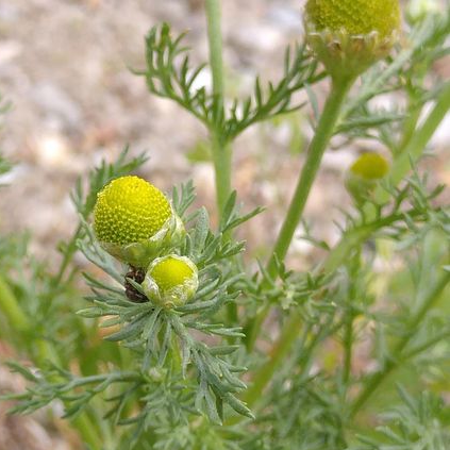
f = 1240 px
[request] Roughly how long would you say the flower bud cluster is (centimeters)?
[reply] 1.4
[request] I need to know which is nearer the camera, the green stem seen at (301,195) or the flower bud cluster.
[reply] flower bud cluster
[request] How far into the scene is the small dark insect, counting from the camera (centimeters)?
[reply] 13.0
